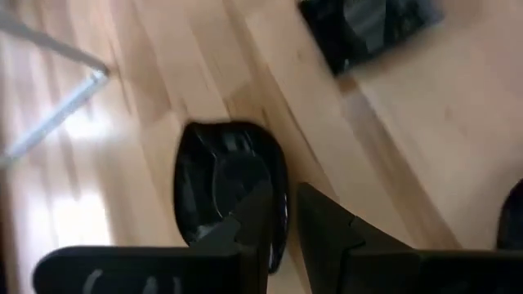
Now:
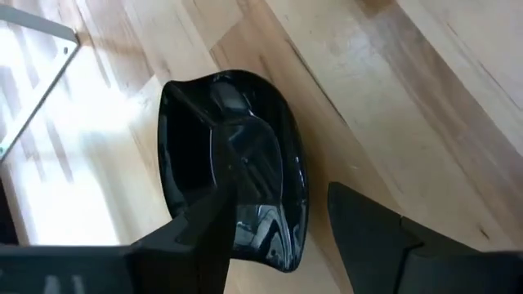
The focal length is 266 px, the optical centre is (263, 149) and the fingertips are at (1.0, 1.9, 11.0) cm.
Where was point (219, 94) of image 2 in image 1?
[229, 138]
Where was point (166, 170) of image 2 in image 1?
[183, 188]
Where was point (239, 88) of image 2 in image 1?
[245, 136]
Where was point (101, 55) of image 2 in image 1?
[127, 89]
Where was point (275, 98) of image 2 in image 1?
[273, 145]
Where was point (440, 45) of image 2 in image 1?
[387, 121]
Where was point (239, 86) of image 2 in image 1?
[246, 135]
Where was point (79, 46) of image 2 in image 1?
[108, 78]
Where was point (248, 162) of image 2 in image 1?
[244, 189]
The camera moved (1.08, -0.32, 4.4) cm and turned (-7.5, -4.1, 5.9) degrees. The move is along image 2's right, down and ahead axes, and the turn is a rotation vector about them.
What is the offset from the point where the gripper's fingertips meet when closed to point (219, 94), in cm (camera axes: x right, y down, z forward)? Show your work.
In image 1: (229, 138)
Lens distortion: small
Without the rotation = (229, 138) rotated by (7.5, 4.1, -5.9) degrees = (245, 106)
Shift in x = 245 - 219 = 26 px
Pixels from centre = 245 - 263 = -18 px
Depth = (focal length × move right - pixels from centre × move ahead) / shift = (266 × 1.08 - (-18) × 4.4) / 26 = (287.28 - (-79.2)) / 26 = 366.48 / 26 = 14.1 cm
Right of the camera = (x - centre x) × depth / focal length = (219 - 263) × 14.1 / 266 = -2.3 cm
Down from the camera = (y - centre y) × depth / focal length = (94 - 149) × 14.1 / 266 = -2.9 cm
From the fingertips = (right, down, depth) - fingertips = (-2.3, -2.9, 14.1) - (1.0, 1.9, 11.0) = (-3.3, -4.8, 3.1) cm
Is that point where the fingertips would close? no
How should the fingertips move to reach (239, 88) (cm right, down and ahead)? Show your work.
In image 1: (245, 136)
Lens distortion: small
Without the rotation = (245, 136) rotated by (7.5, 4.1, -5.9) degrees = (261, 102)
Shift in x = 261 - 239 = 22 px
Pixels from centre = 261 - 263 = -2 px
Depth = (focal length × move right - pixels from centre × move ahead) / shift = (266 × 1.08 - (-2) × 4.4) / 22 = (287.28 - (-8.8)) / 22 = 296.08 / 22 = 13.5 cm
Right of the camera = (x - centre x) × depth / focal length = (239 - 263) × 13.5 / 266 = -1.2 cm
Down from the camera = (y - centre y) × depth / focal length = (88 - 149) × 13.5 / 266 = -3.1 cm
From the fingertips = (right, down, depth) - fingertips = (-1.2, -3.1, 13.5) - (1.0, 1.9, 11.0) = (-2.2, -5.0, 2.5) cm
Is that point where the fingertips would close? no
